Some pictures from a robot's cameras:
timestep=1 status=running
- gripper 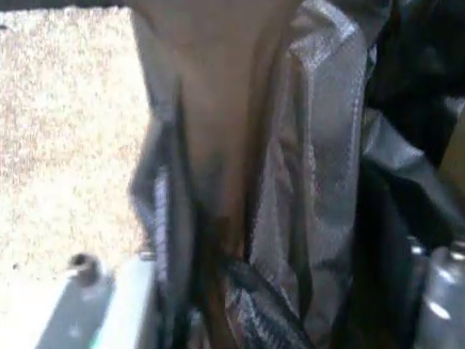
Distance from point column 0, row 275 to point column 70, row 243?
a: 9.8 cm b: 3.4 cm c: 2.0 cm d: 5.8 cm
d

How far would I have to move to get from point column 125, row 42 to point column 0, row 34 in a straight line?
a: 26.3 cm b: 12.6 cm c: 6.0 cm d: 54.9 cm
b

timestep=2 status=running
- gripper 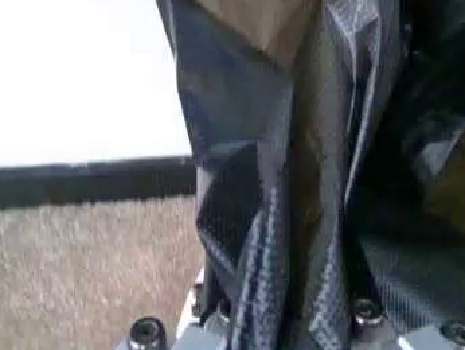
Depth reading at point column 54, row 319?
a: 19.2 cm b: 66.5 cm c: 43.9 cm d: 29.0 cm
c

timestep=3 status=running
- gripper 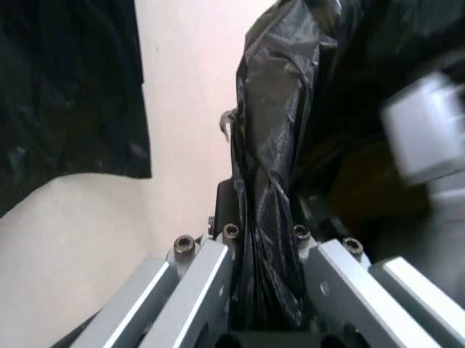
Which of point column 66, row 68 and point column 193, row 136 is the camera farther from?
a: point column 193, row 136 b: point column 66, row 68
a

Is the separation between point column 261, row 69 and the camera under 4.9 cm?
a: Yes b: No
b

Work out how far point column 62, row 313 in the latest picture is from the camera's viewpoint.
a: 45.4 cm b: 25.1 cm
a

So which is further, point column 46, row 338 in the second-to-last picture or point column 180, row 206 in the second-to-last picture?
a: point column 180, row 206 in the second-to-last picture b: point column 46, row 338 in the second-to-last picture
a

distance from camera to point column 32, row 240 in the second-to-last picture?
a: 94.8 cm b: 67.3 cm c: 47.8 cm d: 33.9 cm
c

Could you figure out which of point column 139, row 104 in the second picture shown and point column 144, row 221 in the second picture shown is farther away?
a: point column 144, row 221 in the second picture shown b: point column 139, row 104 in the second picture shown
a

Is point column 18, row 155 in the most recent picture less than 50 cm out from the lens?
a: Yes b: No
a

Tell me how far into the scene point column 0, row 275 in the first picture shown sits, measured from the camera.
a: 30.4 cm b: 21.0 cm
a

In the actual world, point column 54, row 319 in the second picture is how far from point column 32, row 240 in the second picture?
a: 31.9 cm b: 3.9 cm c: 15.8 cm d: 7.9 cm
d

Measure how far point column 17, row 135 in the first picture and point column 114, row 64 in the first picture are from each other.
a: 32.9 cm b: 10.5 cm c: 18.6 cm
b

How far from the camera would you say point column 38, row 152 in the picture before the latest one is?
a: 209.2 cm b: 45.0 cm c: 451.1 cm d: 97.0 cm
b

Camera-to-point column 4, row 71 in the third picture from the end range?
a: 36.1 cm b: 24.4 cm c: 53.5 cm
a

